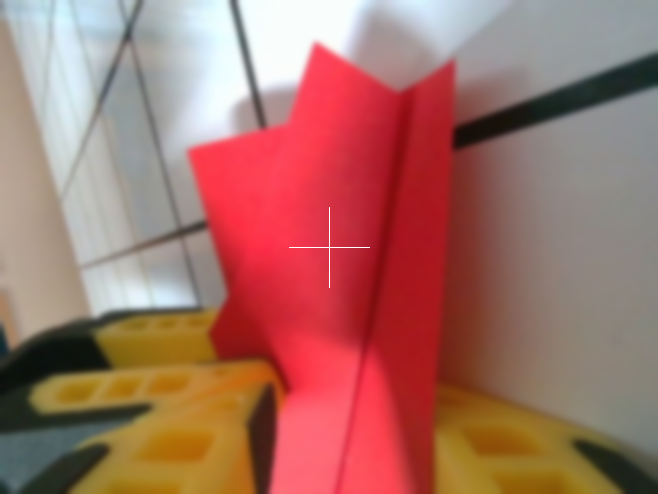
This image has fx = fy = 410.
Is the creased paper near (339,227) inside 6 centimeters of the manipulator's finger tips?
yes
